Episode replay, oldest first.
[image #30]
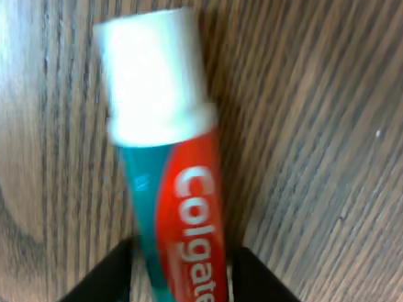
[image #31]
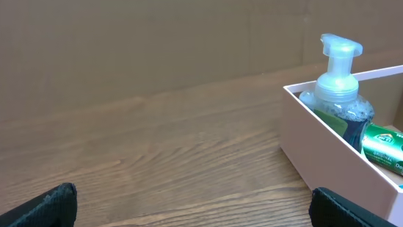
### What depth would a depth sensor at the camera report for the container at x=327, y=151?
About 24.2 cm

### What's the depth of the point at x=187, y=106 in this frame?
About 52.5 cm

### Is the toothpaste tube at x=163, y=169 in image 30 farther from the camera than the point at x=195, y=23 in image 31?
No

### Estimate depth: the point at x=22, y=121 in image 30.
About 7.2 cm

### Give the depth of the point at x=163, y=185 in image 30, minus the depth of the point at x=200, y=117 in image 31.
-41.3 cm

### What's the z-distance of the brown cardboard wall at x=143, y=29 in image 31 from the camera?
About 52.8 cm

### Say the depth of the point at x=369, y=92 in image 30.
About 8.1 cm

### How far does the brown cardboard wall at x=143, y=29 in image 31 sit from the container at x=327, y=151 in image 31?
About 44.6 cm

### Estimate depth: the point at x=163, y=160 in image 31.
About 37.9 cm

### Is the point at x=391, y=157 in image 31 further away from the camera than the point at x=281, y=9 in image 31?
No

